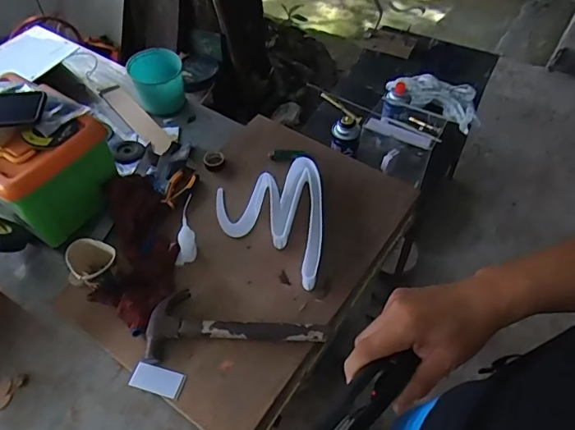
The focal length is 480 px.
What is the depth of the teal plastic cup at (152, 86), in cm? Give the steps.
Edge pixels: (156, 47), (156, 115)
True size ≈ 16.0 cm
Size in the image = 115 - 47 = 68 px
Distance from the camera = focal length * true size / size in the image = 480 * 16.0 / 68 = 112.9 cm
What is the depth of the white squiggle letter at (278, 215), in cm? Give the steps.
Edge pixels: (306, 155), (306, 291)
True size ≈ 25.6 cm
Size in the image = 291 - 155 = 136 px
Distance from the camera = focal length * true size / size in the image = 480 * 25.6 / 136 = 90.4 cm
